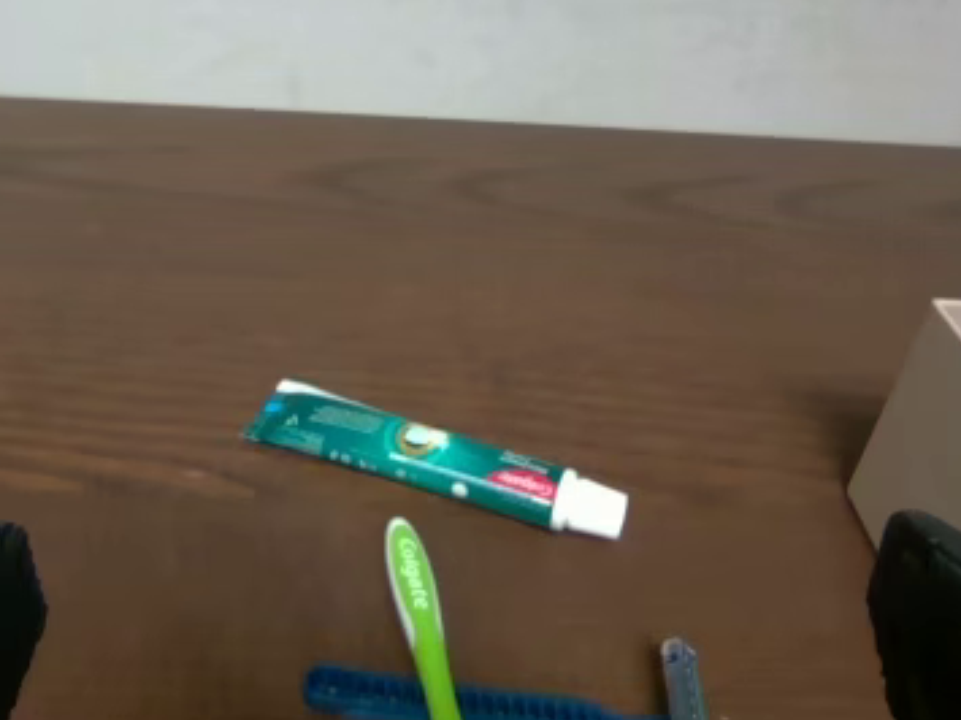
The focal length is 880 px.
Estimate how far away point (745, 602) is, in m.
0.293
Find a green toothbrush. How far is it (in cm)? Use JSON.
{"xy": [407, 556], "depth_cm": 27.9}
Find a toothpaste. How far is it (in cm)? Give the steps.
Pixel: (315, 423)
Edges: (266, 408), (624, 515)
Size in pixels = √((624 − 266)² + (515 − 408)²) = 374 px
Real size ≈ 14.0 cm
Depth = focal length × real size / size in pixels = 880 × 14.0 / 374 = 32.9 cm
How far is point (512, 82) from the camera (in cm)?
60.8
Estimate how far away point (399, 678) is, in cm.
25.6
